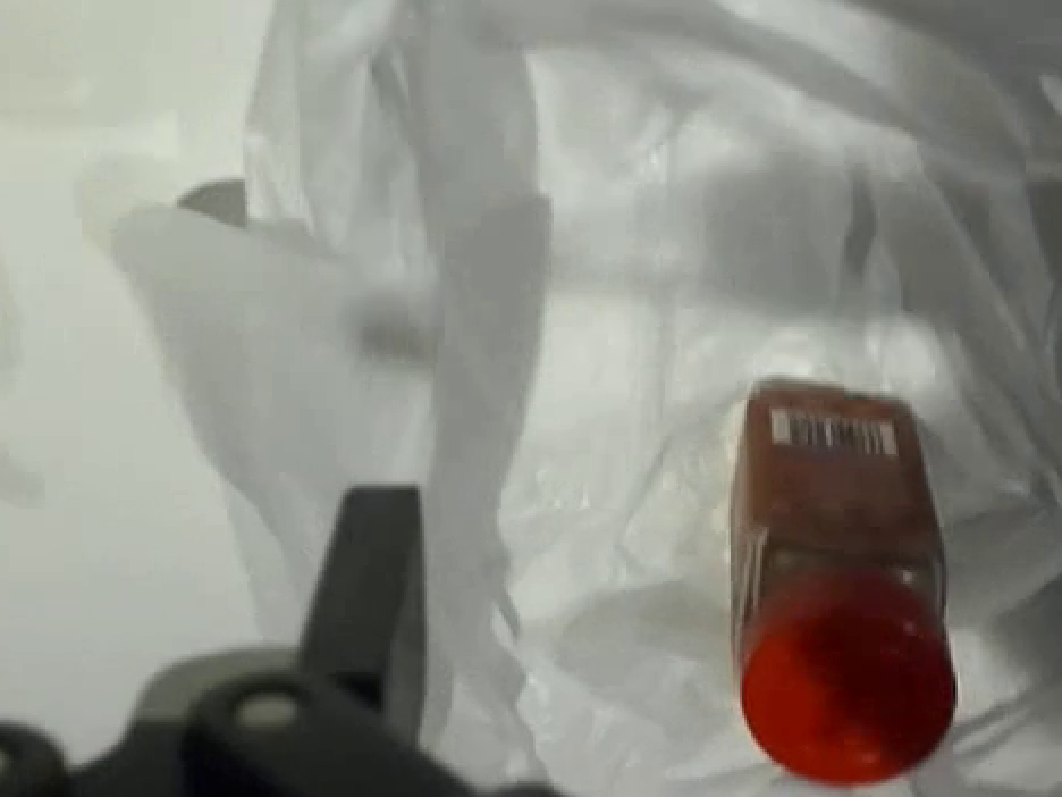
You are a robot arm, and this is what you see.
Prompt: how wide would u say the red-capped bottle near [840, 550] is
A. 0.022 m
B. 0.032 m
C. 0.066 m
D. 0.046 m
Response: D

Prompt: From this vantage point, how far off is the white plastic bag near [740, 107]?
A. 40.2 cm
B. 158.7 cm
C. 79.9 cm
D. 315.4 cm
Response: A

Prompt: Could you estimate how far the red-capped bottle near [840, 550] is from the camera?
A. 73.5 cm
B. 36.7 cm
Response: B

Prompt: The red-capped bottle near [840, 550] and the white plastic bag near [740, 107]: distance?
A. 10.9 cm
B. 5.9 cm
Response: A

